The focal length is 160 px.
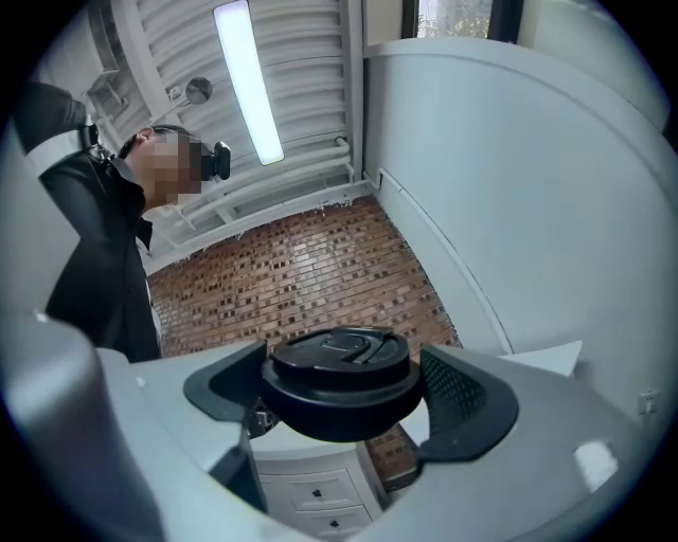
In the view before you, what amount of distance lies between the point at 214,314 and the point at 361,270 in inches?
50.74

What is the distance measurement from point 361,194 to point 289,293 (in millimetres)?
1279

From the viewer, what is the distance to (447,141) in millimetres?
583

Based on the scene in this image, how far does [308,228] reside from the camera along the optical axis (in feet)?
4.826

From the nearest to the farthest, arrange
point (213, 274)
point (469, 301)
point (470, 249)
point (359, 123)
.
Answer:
point (470, 249) < point (469, 301) < point (359, 123) < point (213, 274)

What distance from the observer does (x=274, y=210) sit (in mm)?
1492

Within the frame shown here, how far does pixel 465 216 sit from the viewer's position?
67.7 centimetres

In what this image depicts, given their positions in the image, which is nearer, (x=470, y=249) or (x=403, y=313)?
(x=470, y=249)

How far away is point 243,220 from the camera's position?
144.7 cm

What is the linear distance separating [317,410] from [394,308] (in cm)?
111.1

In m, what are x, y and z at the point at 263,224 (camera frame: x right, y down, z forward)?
(-0.837, -0.433, 1.541)

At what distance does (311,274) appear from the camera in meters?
1.239

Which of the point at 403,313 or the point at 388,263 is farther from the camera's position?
the point at 388,263

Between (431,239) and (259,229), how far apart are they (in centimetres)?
156.8

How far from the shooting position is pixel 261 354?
3.68 inches

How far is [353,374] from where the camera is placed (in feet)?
0.231

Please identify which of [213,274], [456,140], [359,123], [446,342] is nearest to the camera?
[456,140]

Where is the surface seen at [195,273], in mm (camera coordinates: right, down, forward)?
(-1528, 75, 1306)

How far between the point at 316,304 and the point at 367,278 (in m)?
0.422

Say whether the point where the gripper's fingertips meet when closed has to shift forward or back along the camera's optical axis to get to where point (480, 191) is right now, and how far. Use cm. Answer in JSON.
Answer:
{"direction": "forward", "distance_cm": 43.4}

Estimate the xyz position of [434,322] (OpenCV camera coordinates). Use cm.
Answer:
(64.6, 39.7, 101.3)

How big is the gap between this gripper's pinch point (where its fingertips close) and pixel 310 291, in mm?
1102

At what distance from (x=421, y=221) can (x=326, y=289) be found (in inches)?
33.22

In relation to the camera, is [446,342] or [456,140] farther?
[446,342]

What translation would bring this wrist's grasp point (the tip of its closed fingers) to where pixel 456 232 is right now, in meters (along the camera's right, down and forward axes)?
(0.630, -0.242, 0.667)

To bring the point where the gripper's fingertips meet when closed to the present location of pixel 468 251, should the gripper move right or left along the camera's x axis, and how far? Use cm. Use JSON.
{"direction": "right", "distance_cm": 67.2}

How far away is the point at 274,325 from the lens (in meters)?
1.061
